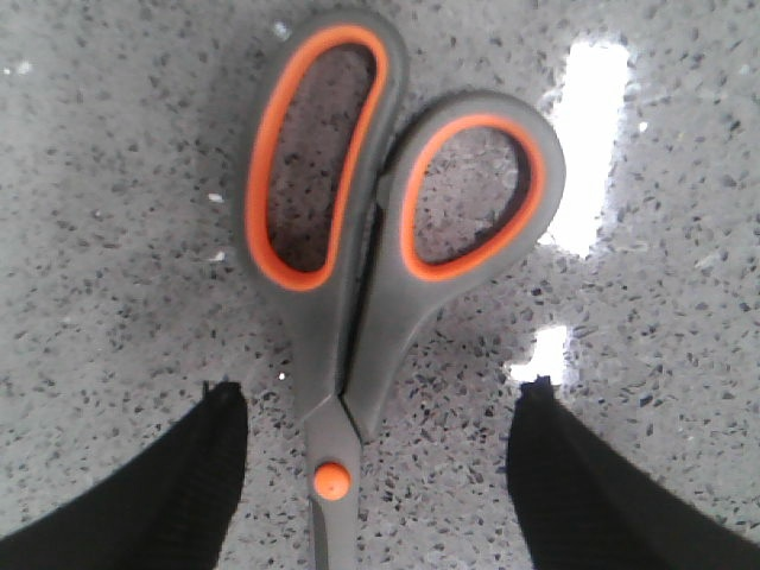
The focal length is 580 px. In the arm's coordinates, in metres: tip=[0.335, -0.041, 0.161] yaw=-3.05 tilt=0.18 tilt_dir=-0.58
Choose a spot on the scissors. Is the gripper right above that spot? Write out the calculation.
Scissors: pixel (354, 311)
Spot straight below the gripper: (395, 357)
Gap right in the image ≈ -0.011 m
Gap up in the image ≈ 0.010 m
Image right, in the arm's axes = (cos(yaw), sin(yaw)) = (cos(-3.05), sin(-3.05)) = (-0.996, -0.091)
Image up, in the arm's axes = (-sin(yaw), cos(yaw)) = (0.091, -0.996)
Move = gap right × image right + gap up × image up = -0.011 × (-0.996, -0.091) + 0.010 × (0.091, -0.996) = (0.012, -0.009) m
Target = tip + move = (0.335, -0.041) + (0.012, -0.009) = (0.347, -0.050) m
Length of the move = √(0.012² + (-0.009)²) = 0.015 m
Lined up (within 0.02 m)? 0.015 < 0.02, so yes
